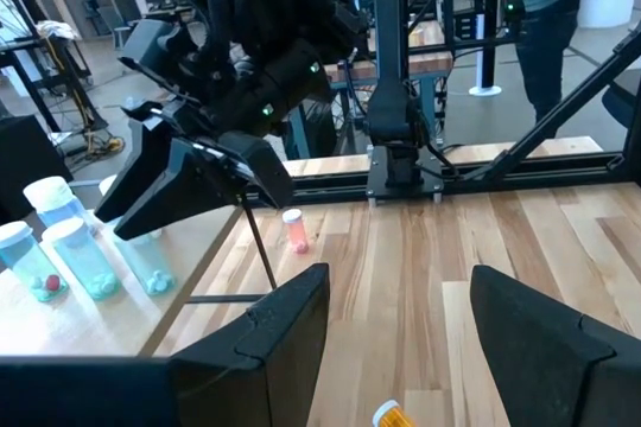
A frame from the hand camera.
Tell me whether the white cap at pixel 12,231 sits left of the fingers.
Yes
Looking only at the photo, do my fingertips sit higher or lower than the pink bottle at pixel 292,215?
Lower
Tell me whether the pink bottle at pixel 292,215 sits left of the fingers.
Yes
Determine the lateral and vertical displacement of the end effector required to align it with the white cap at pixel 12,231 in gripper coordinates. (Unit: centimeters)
27.4 cm left, 5.0 cm down
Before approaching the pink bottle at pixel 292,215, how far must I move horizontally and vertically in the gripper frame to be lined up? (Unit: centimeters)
12.3 cm left, 12.5 cm down
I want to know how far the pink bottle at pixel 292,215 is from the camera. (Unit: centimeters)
Approximately 53.5 cm
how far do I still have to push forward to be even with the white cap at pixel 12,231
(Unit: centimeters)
Approximately 16.0 cm
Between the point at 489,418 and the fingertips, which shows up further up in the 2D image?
The fingertips
